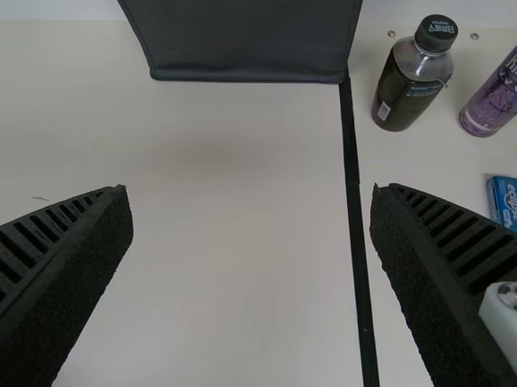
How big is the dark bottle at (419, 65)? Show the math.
Real span ≈ 16.1 cm
Edge pixels: (394, 131), (440, 15)
Span in pixels = sqrt((440 - 394)^2 + (131 - 15)^2) = 125 px
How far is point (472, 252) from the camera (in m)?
0.08
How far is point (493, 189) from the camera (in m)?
0.46
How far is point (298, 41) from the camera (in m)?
0.47
